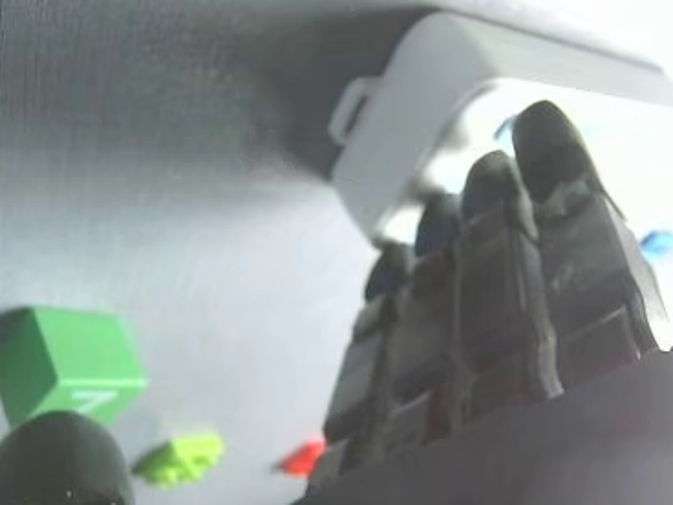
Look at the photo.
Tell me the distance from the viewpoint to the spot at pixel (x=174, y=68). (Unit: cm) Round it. 15 cm, roughly.
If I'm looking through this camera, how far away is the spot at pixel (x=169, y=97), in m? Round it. That's 0.15 m.
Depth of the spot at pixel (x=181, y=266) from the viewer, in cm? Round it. Somewhere near 20 cm.
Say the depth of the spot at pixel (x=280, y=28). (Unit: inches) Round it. I'd say 6 in.
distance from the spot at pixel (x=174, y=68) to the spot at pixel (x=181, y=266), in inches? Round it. Roughly 3 in.
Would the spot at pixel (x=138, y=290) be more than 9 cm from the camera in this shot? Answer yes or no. yes
